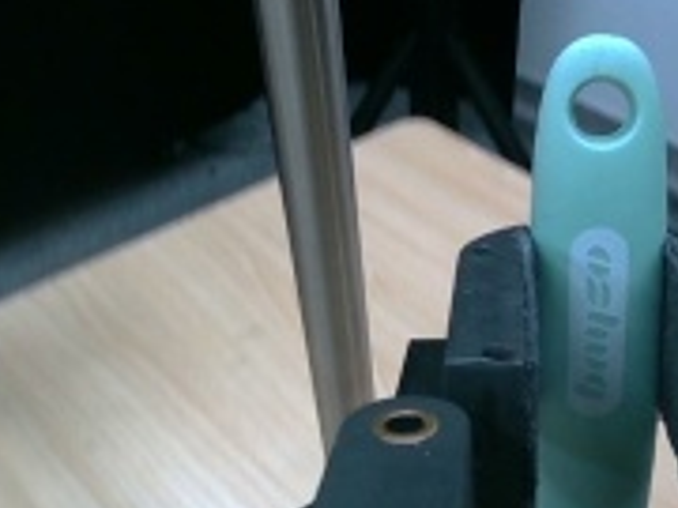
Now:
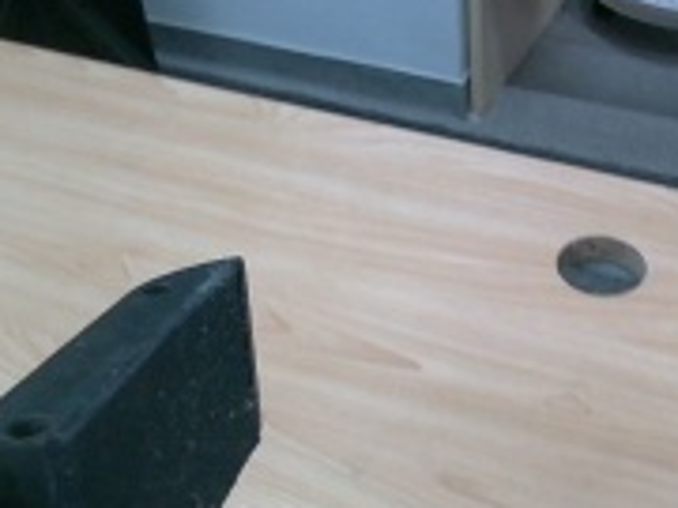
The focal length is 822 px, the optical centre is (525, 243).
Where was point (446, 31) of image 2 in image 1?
out of view
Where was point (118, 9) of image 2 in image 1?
[495, 61]
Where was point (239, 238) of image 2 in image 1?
hidden
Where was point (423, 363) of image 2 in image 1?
out of view
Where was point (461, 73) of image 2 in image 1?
out of view
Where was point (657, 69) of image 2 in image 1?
out of view
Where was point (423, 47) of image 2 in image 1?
out of view
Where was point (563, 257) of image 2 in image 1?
out of view
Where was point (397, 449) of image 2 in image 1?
out of view
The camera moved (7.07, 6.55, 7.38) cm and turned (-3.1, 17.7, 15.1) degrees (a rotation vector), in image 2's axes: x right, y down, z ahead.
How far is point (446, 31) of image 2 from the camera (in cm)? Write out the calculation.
In image 1: out of view, so can't triangulate
Depth ≈ 158.1 cm
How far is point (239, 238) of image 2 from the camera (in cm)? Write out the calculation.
In image 1: hidden, so can't triangulate
Depth ≈ 46.3 cm
